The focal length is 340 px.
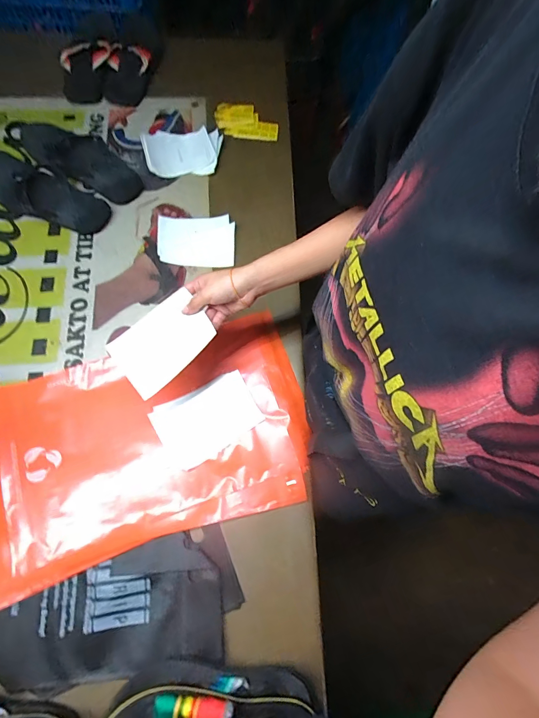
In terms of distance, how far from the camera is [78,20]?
982mm

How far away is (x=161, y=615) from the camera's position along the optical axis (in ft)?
1.616

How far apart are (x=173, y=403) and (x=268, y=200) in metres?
0.554

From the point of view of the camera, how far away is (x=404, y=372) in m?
0.217

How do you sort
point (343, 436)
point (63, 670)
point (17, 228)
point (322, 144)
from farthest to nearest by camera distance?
point (322, 144) > point (17, 228) > point (63, 670) > point (343, 436)

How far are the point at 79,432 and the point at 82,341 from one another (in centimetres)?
17.6

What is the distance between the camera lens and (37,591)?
493mm

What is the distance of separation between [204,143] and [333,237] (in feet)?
1.845

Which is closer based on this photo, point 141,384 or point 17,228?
point 141,384

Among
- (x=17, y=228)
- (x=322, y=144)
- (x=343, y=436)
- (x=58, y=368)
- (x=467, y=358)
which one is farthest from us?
(x=322, y=144)

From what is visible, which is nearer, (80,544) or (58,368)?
(80,544)

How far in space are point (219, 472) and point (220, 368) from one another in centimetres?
18.5

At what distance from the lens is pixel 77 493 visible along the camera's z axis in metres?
0.547

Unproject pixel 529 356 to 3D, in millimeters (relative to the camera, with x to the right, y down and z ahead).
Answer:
(124, -1, 161)

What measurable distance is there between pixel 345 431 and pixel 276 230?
1.977ft

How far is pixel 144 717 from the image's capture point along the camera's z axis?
39.2 centimetres

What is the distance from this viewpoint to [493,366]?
0.172 metres

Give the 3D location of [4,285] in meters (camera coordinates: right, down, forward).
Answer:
(-0.523, -0.142, 0.672)

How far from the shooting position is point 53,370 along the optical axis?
625mm

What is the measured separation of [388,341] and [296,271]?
27.1 cm

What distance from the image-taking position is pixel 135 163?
31.56 inches

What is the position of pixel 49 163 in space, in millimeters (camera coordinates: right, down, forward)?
(-479, -424, 752)

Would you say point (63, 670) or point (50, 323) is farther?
point (50, 323)
